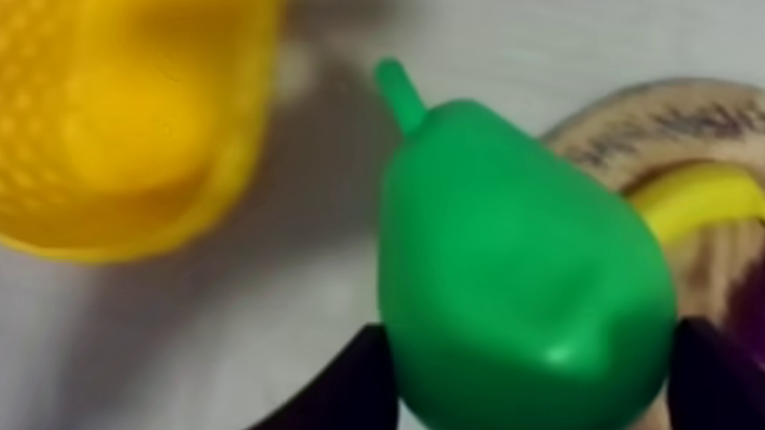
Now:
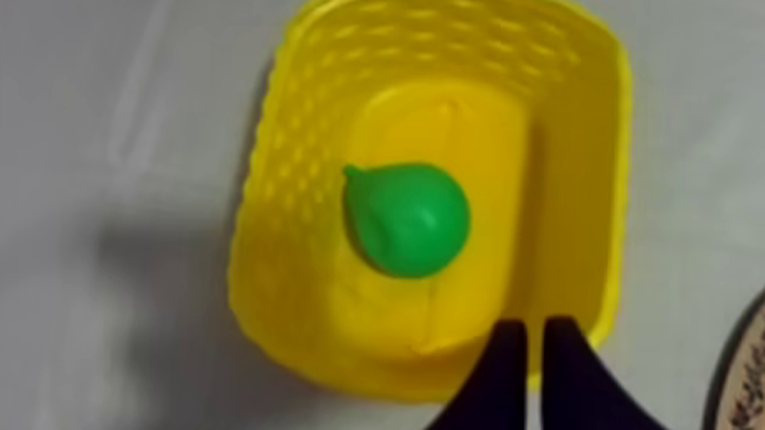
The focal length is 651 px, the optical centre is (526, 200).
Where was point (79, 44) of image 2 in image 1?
out of view
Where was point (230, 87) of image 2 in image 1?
out of view
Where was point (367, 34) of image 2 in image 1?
out of view
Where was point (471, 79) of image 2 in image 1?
out of view
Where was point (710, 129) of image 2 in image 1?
out of view
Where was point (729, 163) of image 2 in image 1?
out of view
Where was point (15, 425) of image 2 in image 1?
out of view
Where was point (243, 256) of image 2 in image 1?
out of view
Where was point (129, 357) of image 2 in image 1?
out of view
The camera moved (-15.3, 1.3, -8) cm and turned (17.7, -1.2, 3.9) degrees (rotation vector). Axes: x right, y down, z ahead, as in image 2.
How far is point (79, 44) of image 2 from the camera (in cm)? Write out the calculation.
Match in image 1: out of view, so can't triangulate
Estimated depth: about 42.3 cm
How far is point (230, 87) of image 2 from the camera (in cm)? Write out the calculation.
Match in image 1: out of view, so can't triangulate
Estimated depth: about 43.1 cm
